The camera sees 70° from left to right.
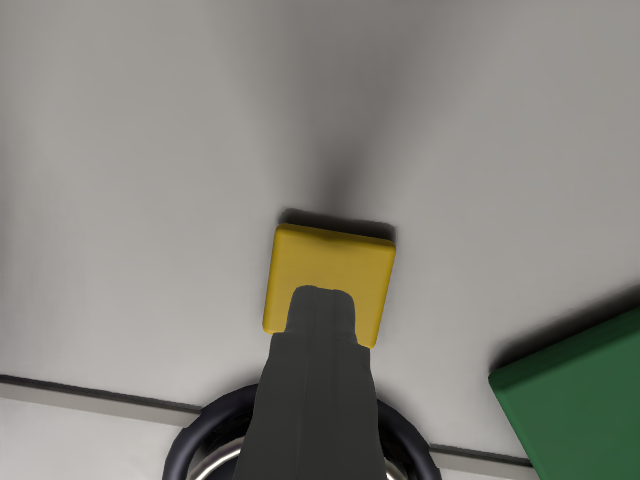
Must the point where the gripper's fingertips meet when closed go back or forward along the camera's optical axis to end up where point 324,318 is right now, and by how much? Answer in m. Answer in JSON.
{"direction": "back", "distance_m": 0.026}

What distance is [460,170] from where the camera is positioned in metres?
0.18

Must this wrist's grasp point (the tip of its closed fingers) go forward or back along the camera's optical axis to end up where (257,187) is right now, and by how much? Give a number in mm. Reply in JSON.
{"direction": "forward", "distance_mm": 19}

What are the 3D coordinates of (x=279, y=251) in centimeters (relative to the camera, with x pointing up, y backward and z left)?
(-0.5, -18.5, 1.6)

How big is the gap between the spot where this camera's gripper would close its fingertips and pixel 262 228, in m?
0.04

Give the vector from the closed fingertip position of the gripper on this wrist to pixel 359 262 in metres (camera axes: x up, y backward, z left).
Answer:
(0.016, -0.018, -0.015)

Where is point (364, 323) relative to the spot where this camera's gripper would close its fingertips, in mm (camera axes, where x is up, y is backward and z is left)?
(-10, -26, -18)

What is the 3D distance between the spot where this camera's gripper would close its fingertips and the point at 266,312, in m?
0.04

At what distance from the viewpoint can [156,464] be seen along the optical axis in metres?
0.23

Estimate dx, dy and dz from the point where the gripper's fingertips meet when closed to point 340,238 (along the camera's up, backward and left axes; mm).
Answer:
(26, -16, -8)

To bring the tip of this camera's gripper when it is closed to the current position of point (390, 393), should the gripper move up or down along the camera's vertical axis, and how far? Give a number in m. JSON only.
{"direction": "down", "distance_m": 0.046}

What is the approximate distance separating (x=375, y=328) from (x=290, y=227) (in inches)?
2.20

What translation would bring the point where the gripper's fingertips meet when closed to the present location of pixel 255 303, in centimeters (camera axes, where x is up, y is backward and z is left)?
(-0.3, -3.4, 2.9)

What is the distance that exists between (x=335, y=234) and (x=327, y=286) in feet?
0.07

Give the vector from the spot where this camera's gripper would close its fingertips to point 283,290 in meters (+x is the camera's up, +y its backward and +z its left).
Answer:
(0.004, -0.023, 0.015)

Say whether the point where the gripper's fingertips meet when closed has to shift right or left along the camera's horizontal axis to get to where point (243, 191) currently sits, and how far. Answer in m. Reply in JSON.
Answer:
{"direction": "left", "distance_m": 0.031}

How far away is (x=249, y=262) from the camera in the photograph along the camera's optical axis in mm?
195

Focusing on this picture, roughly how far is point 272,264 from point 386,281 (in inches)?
1.85

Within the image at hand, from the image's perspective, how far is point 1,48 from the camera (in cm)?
17.3

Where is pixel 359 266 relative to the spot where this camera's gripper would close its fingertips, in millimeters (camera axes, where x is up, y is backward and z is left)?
(14, -19, -16)
